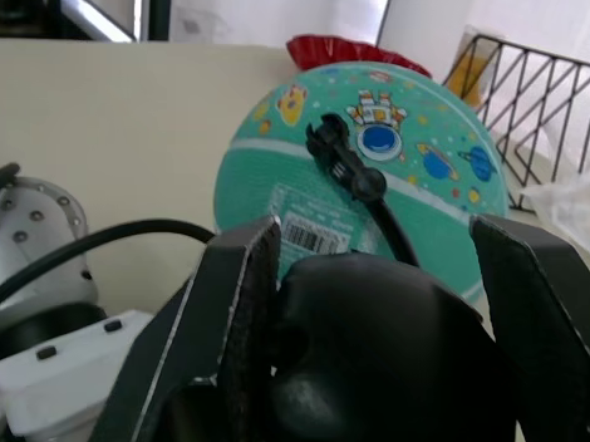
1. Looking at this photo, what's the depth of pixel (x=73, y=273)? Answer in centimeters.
22.3 cm
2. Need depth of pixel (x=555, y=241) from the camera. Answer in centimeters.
7.3 cm
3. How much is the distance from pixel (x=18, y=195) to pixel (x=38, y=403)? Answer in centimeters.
11.2 cm
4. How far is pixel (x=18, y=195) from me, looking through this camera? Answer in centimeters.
22.9 cm
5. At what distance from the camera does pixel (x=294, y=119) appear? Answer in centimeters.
23.0 cm
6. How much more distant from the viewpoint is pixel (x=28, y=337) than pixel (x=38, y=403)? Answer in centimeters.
4.4 cm
